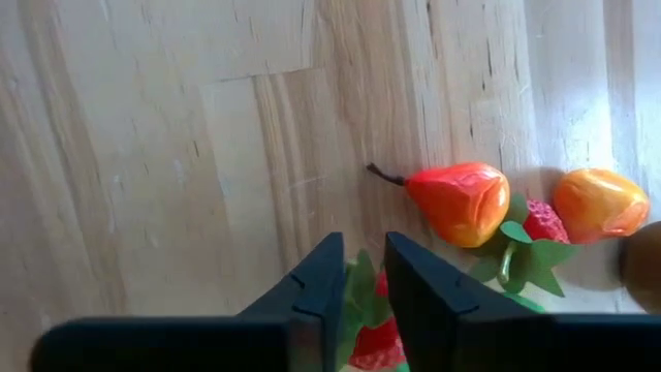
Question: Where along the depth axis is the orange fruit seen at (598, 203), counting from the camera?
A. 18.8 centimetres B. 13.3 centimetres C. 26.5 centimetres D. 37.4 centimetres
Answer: B

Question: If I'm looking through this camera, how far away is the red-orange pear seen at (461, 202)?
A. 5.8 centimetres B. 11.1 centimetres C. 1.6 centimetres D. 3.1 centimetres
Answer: B

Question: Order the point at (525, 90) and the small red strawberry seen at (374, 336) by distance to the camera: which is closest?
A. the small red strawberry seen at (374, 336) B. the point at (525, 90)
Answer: A

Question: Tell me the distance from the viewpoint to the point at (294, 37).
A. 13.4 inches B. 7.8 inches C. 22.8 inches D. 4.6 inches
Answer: D

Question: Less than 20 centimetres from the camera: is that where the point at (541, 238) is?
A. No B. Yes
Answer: B

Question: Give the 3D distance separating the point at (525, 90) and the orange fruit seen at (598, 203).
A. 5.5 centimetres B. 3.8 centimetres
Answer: A

